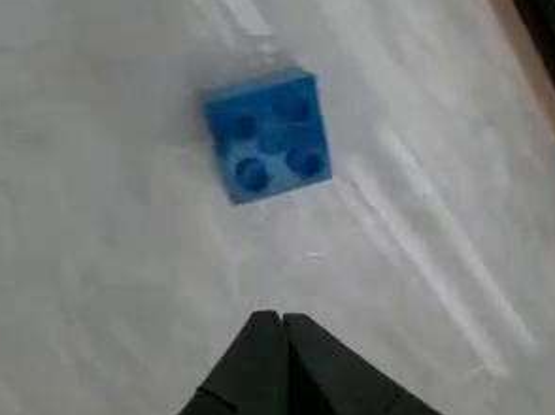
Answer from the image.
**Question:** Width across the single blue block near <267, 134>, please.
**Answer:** 1.3 inches

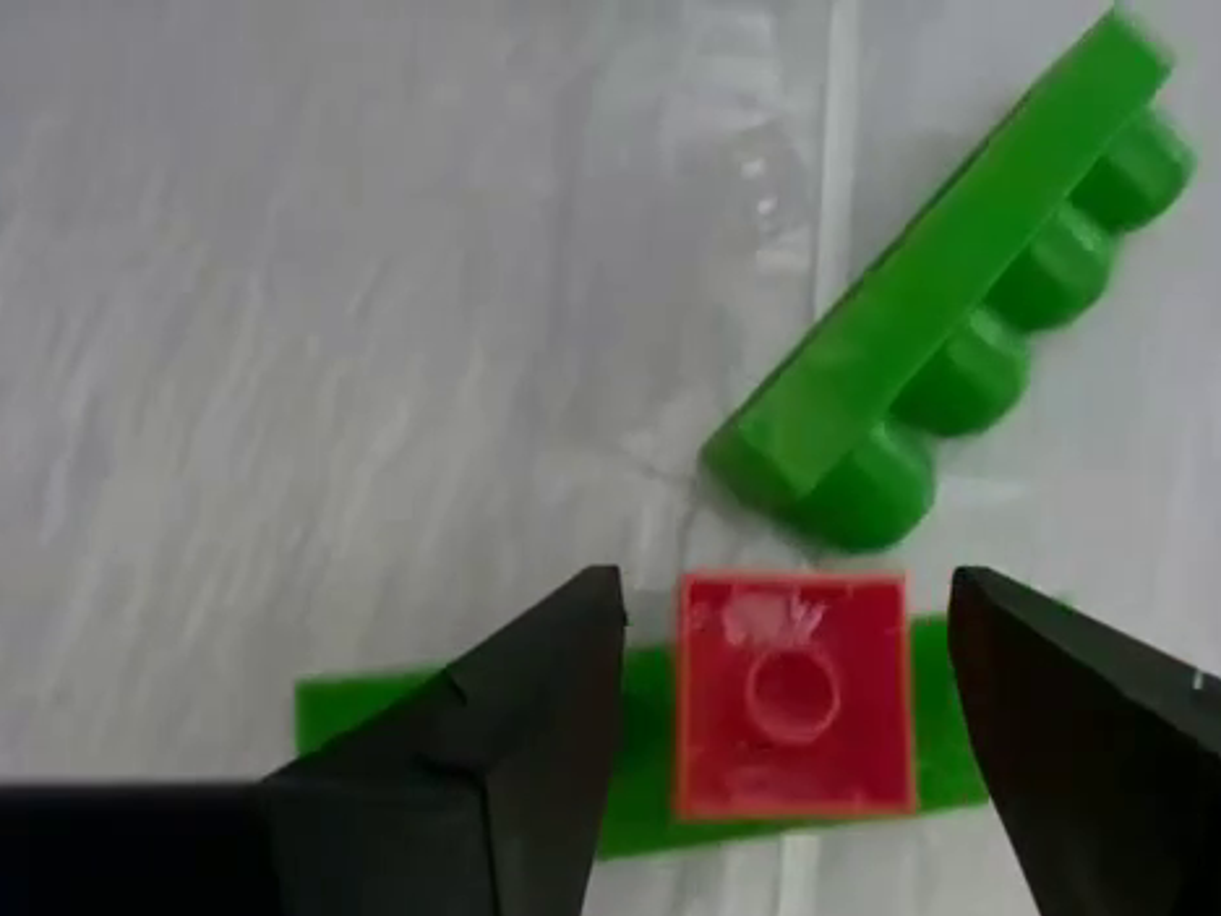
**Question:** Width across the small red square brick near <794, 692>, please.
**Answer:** 1.2 inches

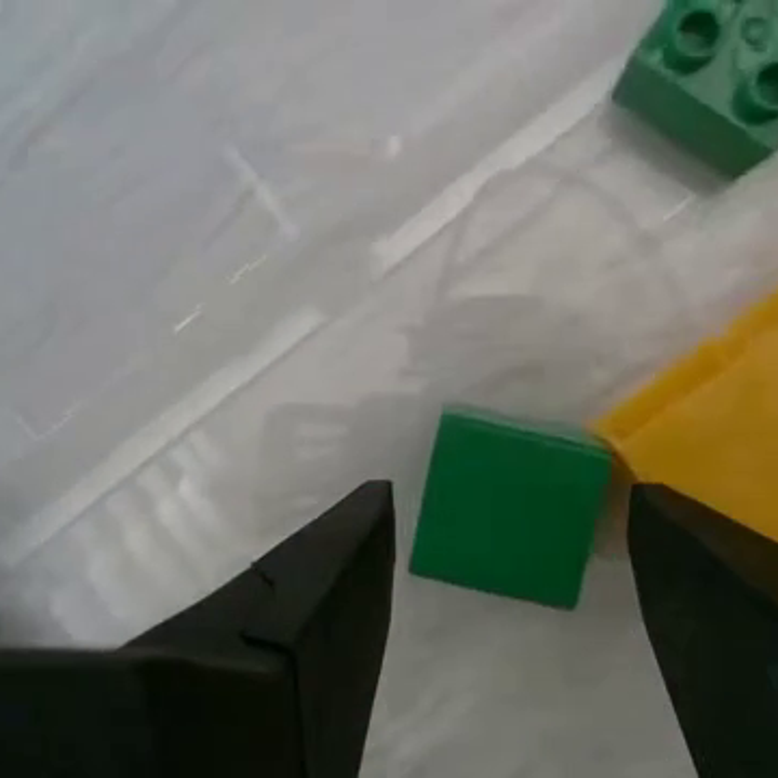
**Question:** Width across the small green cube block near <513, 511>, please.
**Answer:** 1.2 inches

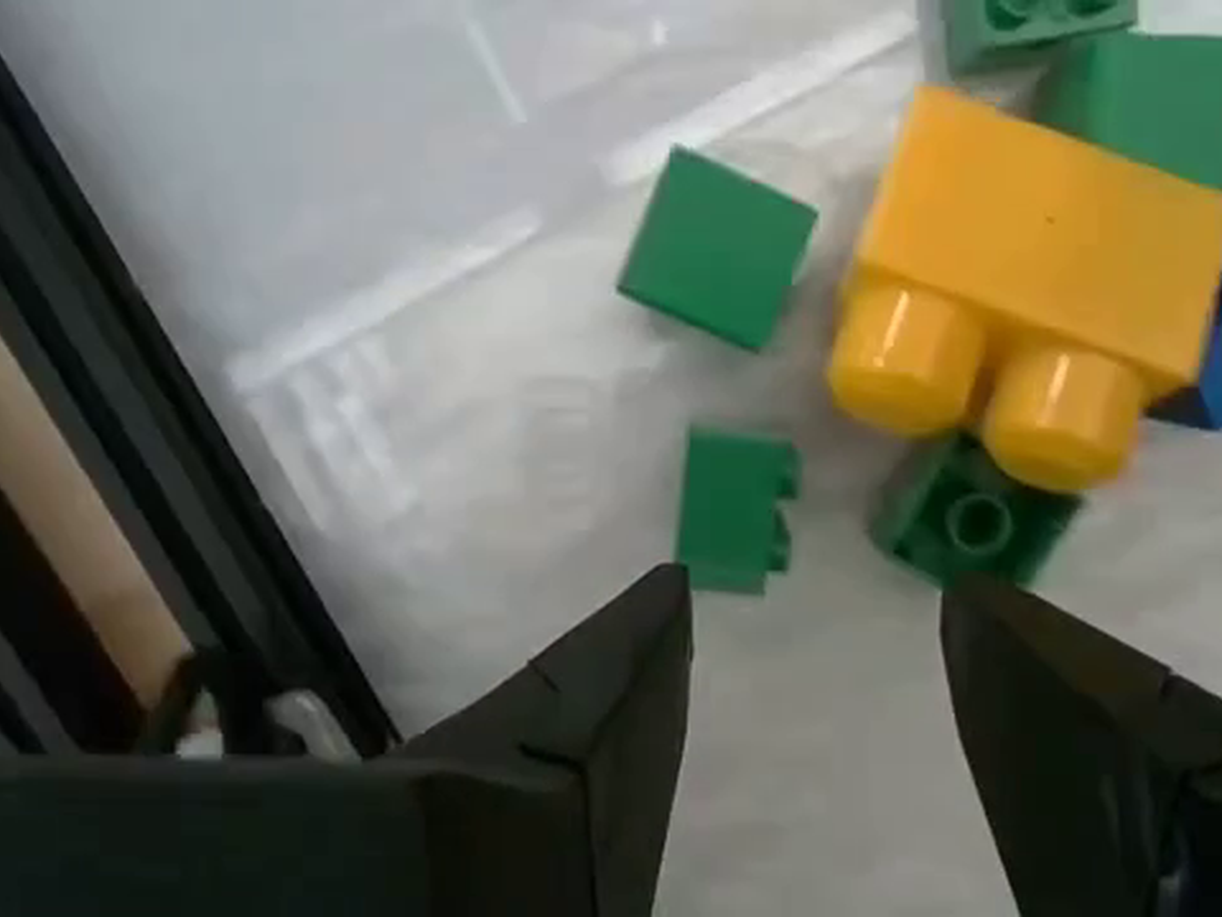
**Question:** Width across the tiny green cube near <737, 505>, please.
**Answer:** 0.8 inches

